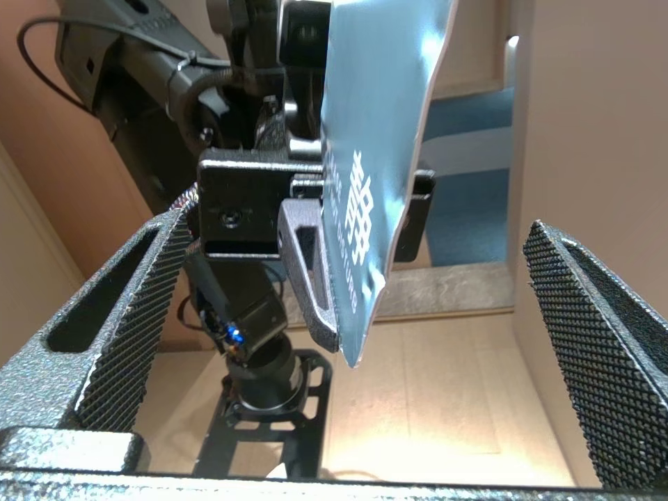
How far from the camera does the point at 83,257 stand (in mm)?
1009

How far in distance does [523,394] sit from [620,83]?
0.704 metres

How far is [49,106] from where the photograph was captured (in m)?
0.824

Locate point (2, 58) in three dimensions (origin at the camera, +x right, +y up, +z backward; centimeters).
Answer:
(-59.7, 34.7, -77.8)

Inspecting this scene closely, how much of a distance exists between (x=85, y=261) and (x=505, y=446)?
3.325ft

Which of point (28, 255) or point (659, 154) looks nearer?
point (659, 154)

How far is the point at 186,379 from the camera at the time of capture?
1.093 meters

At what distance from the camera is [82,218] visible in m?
0.954

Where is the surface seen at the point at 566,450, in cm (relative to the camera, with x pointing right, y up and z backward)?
(46.4, -40.1, -90.8)

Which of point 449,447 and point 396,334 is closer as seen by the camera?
point 449,447

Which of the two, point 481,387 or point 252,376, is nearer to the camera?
point 252,376

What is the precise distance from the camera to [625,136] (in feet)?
1.900

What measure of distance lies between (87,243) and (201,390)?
0.430 meters

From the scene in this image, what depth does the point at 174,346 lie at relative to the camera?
1.171 meters

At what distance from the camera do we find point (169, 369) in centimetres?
112.6

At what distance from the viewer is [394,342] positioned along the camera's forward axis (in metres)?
1.219

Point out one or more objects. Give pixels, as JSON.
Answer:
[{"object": "sign", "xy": [380, 104]}]

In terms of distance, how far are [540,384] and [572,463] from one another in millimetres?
168
